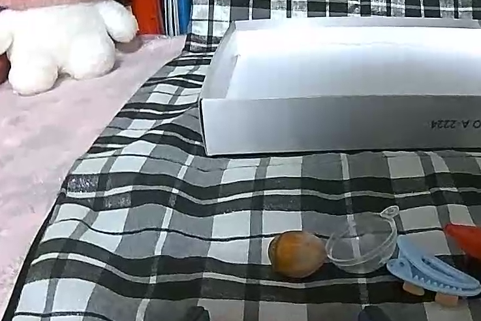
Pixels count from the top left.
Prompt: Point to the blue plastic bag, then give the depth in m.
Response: Blue plastic bag not found

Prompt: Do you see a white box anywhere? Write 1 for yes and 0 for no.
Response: 1

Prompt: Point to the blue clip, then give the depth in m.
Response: (433, 276), 0.177 metres

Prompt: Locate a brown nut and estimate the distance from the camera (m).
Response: (297, 253), 0.192 metres

